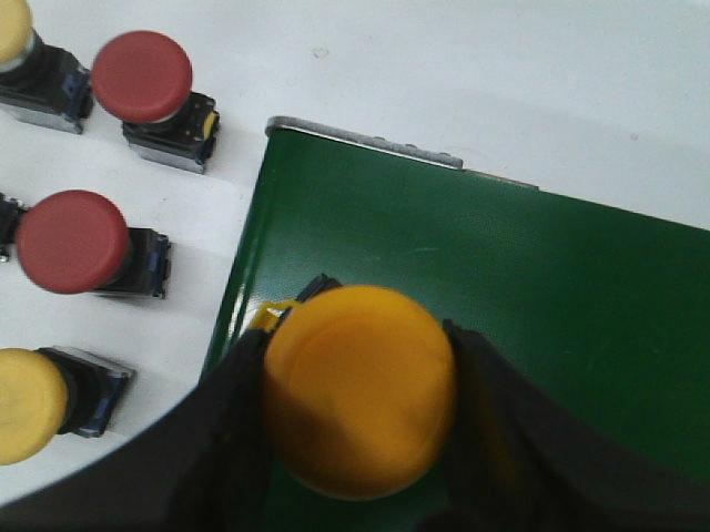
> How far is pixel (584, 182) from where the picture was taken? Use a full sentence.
The z-distance from the camera to pixel (584, 182) is 11.7 inches.
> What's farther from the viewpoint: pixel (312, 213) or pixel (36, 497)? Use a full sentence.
Ranking pixel (312, 213) and pixel (36, 497) by depth, the farther comes out as pixel (312, 213).
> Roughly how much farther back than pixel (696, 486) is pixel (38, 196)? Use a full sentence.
Taking pixel (696, 486) as the reference, pixel (38, 196) is farther away by 8.1 inches.
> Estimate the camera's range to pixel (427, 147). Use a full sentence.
The picture puts pixel (427, 147) at a depth of 11.6 inches.
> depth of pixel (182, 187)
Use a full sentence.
The depth at pixel (182, 187) is 10.9 inches.
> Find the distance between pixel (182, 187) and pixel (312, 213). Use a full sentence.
The distance of pixel (182, 187) from pixel (312, 213) is about 3.9 inches.
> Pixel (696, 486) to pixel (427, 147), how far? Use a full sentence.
distance from pixel (696, 486) to pixel (427, 147) is roughly 9.5 inches
